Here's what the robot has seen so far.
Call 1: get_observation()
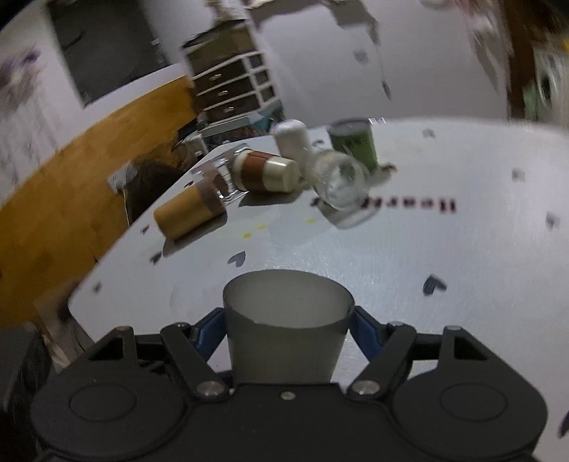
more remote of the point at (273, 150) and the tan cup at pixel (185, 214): point at (273, 150)
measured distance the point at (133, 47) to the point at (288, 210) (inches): 59.9
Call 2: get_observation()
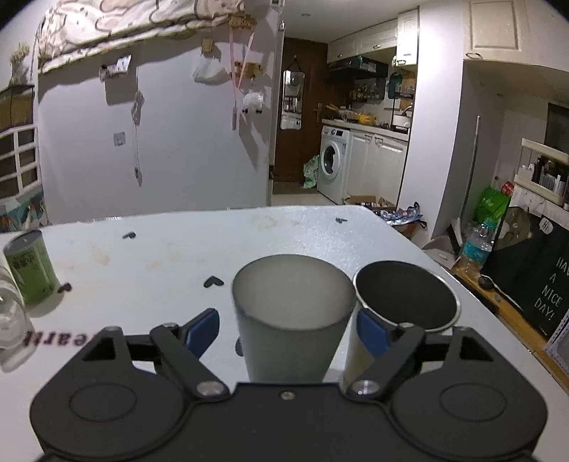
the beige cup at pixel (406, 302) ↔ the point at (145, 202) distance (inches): 44.3
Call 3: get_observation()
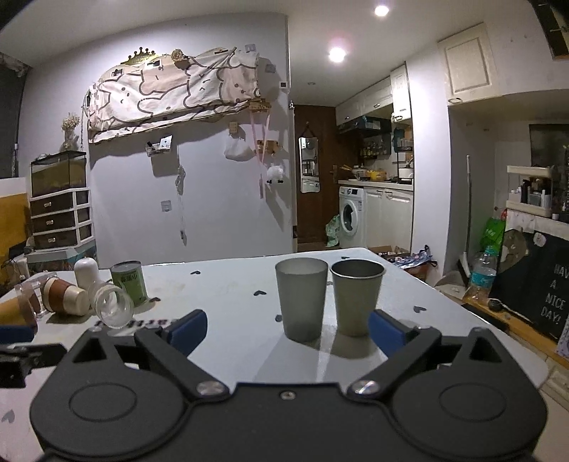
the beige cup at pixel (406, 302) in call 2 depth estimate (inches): 7.9
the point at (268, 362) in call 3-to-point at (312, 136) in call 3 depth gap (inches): 116.2
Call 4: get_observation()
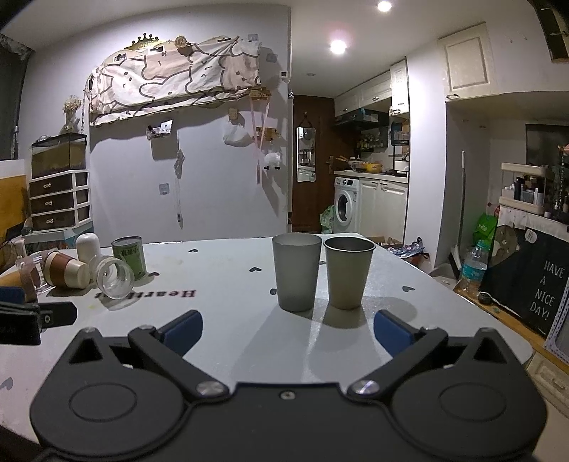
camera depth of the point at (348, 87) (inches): 103.0
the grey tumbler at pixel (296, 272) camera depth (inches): 15.0
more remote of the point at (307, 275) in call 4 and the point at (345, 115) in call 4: point at (345, 115) in call 4
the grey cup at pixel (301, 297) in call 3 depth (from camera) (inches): 13.8
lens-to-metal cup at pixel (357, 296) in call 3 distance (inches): 13.9
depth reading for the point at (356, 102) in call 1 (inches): 42.6
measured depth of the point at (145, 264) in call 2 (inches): 13.6
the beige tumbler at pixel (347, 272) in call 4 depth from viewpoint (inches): 15.1
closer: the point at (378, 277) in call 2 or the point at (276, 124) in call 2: point at (378, 277) in call 2
